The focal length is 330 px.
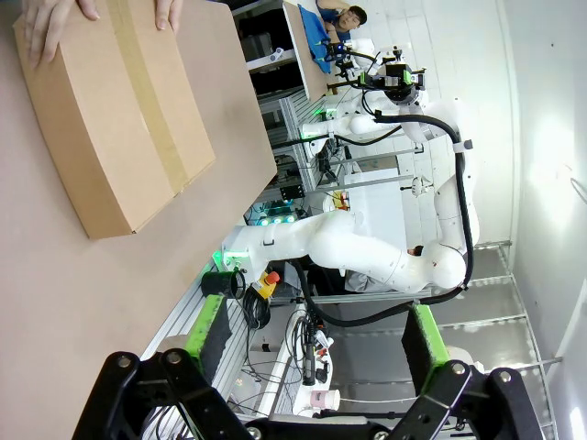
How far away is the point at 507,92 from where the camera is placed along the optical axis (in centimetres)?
252.4

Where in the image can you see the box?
(115, 110)

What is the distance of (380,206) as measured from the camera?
6.733 feet

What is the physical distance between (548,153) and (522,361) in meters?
1.743

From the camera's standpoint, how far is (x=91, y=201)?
37.5 centimetres

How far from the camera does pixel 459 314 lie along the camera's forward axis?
2.774 meters

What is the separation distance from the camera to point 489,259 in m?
3.240

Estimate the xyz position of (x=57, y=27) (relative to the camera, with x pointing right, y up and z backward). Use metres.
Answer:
(-0.285, 0.246, -0.254)

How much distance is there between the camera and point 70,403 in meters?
0.327

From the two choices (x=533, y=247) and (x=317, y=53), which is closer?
(x=317, y=53)

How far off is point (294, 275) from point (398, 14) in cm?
268.9

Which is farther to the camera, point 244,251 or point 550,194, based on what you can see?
point 550,194

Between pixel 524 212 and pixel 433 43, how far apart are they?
1.831 meters

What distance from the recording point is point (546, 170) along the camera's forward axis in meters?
2.192

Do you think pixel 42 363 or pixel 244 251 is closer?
pixel 42 363

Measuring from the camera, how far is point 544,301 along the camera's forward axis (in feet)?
7.472

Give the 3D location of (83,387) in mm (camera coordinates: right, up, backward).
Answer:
(-299, -208, -357)

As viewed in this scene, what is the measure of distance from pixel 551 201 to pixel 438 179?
120.6 centimetres
